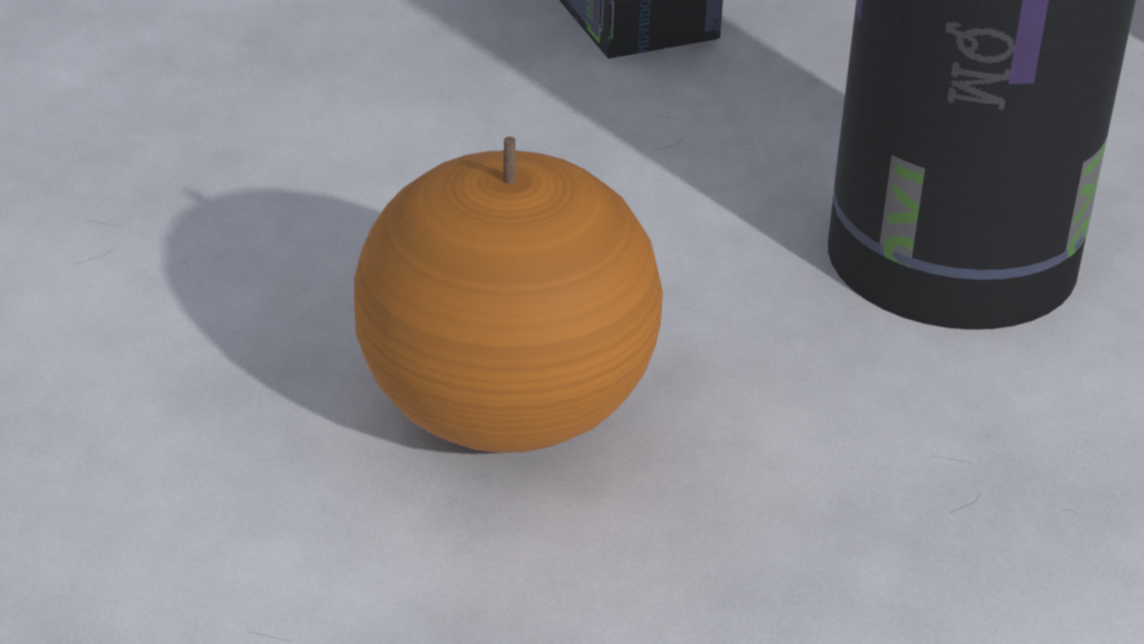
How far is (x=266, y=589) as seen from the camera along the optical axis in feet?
1.416

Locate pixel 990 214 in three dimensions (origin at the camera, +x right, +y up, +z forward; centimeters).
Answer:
(9.7, 2.5, 49.0)

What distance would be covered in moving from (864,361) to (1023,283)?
0.043 meters

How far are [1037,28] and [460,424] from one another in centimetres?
15.3

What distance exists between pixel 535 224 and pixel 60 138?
0.625 ft

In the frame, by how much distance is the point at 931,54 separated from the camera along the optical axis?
47.1 centimetres

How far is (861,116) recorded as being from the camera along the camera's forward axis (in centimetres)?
49.8

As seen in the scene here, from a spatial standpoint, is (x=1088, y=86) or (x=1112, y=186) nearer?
(x=1088, y=86)

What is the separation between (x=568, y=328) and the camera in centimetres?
43.1

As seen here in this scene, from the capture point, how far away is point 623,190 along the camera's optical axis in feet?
1.824

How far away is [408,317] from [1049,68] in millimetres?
154

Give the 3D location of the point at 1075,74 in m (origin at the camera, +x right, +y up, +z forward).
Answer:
(0.113, 0.055, 0.472)

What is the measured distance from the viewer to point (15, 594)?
1.406 feet

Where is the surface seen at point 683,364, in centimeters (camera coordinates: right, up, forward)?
(2.6, -1.0, 49.6)

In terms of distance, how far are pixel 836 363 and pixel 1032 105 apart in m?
0.076

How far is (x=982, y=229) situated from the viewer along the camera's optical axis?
49.3cm

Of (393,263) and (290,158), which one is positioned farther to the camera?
(290,158)

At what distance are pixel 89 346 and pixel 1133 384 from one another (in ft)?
0.806

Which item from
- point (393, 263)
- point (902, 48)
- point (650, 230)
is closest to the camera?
point (393, 263)

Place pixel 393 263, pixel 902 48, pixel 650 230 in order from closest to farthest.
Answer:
1. pixel 393 263
2. pixel 902 48
3. pixel 650 230

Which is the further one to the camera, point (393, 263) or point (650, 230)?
point (650, 230)

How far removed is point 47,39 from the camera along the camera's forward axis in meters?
0.612

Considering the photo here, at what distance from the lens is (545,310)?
0.429 m
